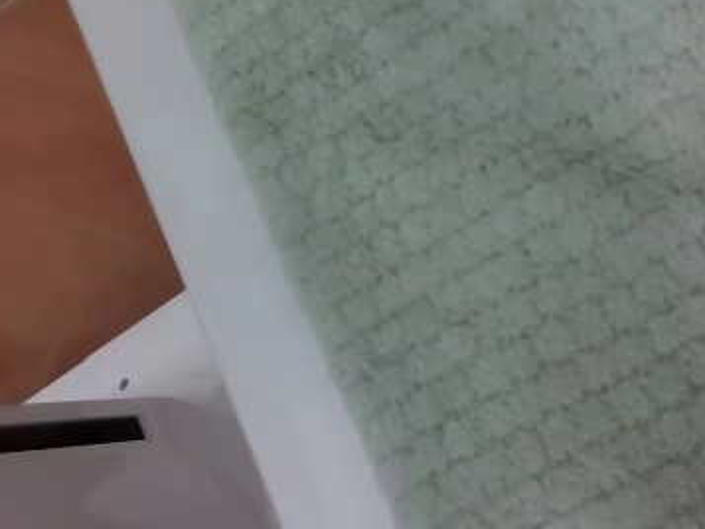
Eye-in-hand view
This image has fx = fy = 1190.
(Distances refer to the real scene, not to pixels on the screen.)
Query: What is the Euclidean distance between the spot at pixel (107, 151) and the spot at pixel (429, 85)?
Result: 100.2 centimeters.
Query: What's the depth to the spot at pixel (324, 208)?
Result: 27.8 centimeters.
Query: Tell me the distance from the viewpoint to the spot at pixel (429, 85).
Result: 26.9 centimeters.
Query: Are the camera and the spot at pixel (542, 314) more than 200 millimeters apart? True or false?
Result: True.
